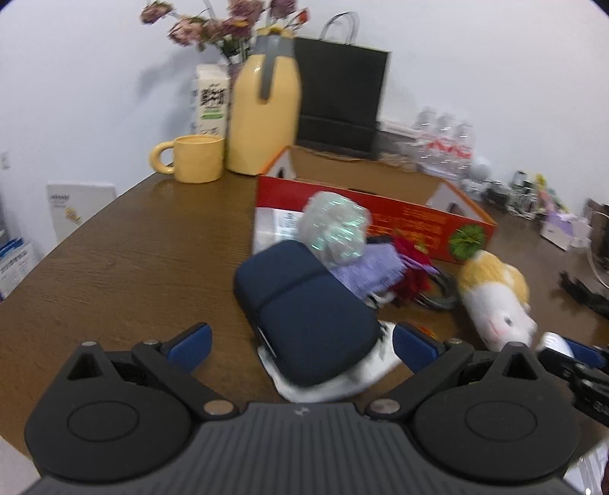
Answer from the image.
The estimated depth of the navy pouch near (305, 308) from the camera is 18.3 cm.
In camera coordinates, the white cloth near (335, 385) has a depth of 17.2 cm.
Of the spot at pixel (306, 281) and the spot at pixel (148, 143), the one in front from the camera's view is the spot at pixel (306, 281).
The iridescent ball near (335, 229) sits 21.7 cm from the camera.
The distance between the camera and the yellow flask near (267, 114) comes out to 48.7 cm.
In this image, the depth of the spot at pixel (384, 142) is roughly 62.0 cm.
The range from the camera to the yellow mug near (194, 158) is 46.3 cm.
